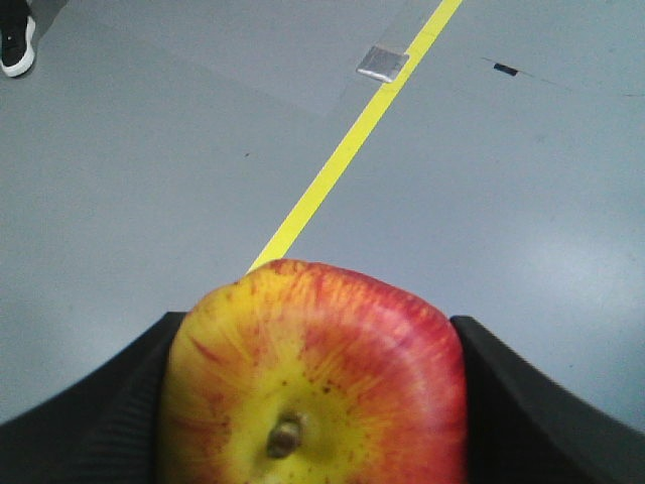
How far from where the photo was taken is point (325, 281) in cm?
10.6

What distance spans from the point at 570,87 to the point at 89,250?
137.0cm

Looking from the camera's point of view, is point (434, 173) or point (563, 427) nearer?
point (563, 427)

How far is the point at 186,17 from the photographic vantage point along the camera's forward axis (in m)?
1.708

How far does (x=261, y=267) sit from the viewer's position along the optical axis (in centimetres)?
11.4

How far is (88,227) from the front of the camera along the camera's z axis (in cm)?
136.0

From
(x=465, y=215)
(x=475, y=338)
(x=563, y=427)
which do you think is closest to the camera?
(x=563, y=427)

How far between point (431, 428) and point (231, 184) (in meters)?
1.316

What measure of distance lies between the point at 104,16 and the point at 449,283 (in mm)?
1497

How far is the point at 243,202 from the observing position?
1.341 meters

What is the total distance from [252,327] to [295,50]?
1580 millimetres

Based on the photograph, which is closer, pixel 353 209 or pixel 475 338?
pixel 475 338

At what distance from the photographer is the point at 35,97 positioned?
1.603m

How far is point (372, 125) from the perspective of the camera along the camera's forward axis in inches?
55.20

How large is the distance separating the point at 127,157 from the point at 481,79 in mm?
1042

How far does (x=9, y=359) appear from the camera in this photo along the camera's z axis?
1.211 meters

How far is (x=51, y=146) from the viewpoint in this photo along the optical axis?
1502 millimetres

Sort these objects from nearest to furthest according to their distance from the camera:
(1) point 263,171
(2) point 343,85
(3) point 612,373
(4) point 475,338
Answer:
(4) point 475,338 → (3) point 612,373 → (1) point 263,171 → (2) point 343,85

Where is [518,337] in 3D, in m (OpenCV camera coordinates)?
(0.423, 0.248, 1.088)

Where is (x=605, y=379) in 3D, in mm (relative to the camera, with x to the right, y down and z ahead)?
(576, 321, 1027)

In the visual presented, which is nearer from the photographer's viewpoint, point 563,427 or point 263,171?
point 563,427

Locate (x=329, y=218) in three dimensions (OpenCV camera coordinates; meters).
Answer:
(0.014, -0.013, 1.286)

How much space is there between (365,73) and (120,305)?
3.095 feet
